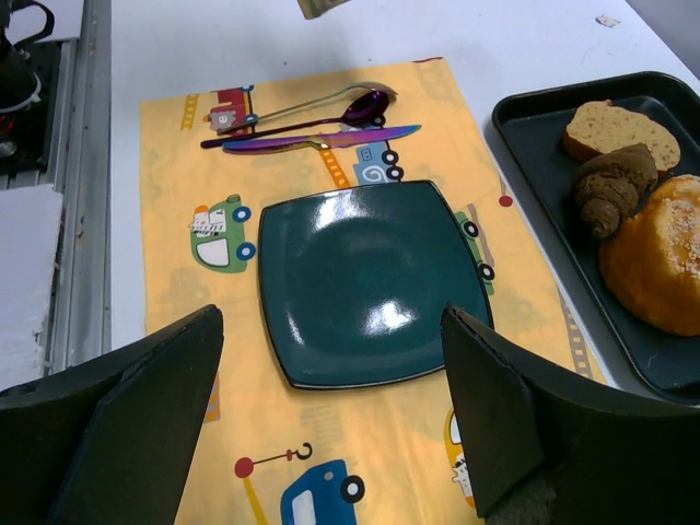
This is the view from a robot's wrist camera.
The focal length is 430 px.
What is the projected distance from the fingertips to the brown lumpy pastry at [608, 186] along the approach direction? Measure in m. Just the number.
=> 0.213
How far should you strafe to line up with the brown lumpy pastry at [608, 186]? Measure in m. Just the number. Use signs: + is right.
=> 0.233
